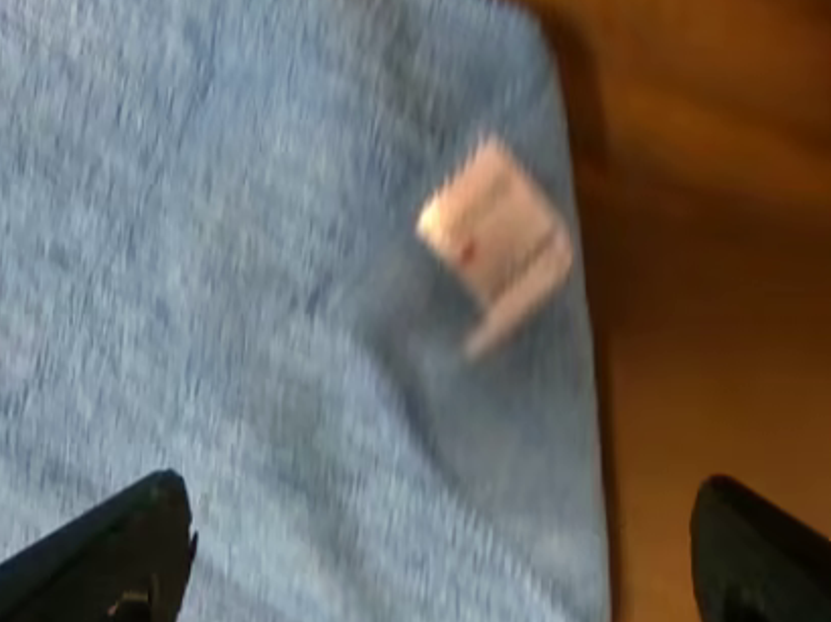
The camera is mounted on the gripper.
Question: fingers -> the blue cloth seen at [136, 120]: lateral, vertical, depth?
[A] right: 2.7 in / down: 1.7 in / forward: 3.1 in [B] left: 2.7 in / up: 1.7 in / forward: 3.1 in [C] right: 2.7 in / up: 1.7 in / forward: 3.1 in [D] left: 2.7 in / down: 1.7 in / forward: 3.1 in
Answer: B

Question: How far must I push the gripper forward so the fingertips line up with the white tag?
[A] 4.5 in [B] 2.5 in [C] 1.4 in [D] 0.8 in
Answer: B

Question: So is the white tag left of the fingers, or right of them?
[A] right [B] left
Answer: A

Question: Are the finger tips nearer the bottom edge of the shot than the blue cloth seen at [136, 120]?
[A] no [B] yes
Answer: B

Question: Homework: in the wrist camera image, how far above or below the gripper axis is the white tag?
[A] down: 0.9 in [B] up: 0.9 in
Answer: B

